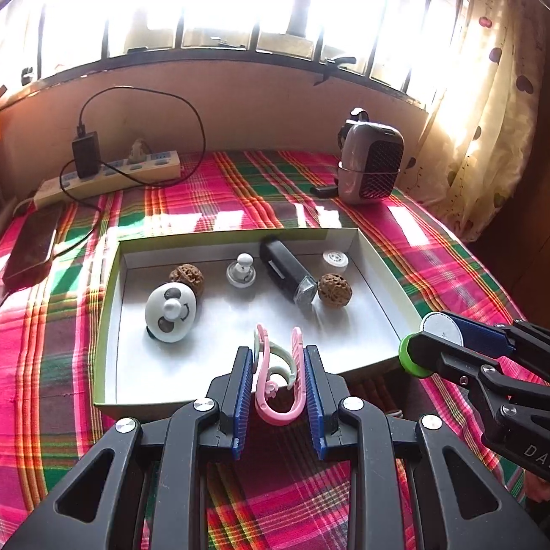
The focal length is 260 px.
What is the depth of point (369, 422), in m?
0.068
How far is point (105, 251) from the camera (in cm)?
23.3
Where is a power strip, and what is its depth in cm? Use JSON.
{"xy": [160, 166], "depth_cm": 33.5}
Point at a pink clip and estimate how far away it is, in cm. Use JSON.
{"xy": [265, 388], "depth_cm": 10.6}
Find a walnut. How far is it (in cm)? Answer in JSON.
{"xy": [334, 287], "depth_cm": 21.4}
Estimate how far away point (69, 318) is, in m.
0.175
